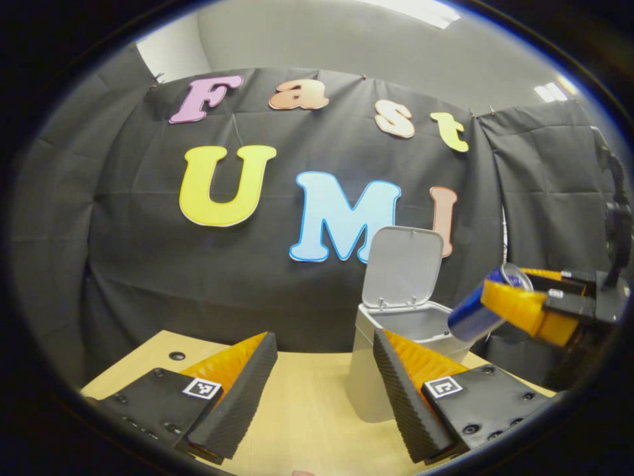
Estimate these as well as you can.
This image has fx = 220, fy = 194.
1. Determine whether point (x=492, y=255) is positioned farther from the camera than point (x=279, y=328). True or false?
true
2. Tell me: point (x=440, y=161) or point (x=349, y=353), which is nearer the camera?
point (x=349, y=353)
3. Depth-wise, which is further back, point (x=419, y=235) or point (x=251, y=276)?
point (x=251, y=276)
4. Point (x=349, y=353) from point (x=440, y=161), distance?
40.8in
